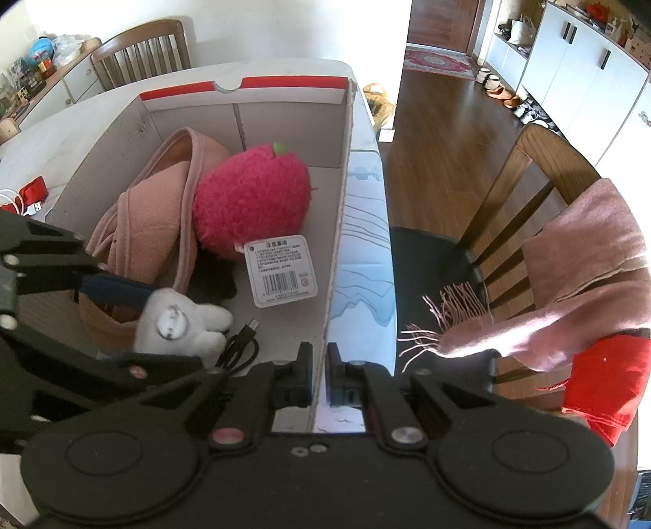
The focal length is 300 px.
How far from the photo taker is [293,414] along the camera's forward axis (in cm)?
20.3

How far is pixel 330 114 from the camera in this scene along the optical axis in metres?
0.241

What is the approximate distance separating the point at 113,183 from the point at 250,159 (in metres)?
0.147

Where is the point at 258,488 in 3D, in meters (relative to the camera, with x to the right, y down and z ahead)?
(-0.011, 0.036, 0.043)

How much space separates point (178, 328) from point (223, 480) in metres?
0.116

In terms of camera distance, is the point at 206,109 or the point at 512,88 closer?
the point at 206,109

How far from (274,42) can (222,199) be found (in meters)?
1.180

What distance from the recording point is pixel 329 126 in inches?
10.01

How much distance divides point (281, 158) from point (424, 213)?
115.0cm

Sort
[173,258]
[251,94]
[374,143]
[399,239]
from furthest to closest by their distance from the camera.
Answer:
[399,239] → [374,143] → [251,94] → [173,258]

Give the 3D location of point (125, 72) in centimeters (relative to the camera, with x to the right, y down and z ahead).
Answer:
(-84.3, -88.7, 87.5)

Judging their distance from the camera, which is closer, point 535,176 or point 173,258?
point 173,258

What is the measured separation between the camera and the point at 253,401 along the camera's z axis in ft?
0.236

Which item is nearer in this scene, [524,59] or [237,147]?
[237,147]

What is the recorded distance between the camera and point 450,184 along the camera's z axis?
1.306 m

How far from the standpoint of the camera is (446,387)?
0.078m

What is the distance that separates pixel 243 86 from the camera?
220 mm

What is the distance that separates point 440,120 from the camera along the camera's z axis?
1565 millimetres

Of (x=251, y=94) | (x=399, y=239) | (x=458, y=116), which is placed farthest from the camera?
(x=458, y=116)

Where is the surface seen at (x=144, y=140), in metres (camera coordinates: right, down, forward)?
(-0.181, -0.142, 0.251)

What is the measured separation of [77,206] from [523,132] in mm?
597

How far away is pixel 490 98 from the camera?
1.759 meters

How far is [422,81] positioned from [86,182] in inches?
90.80
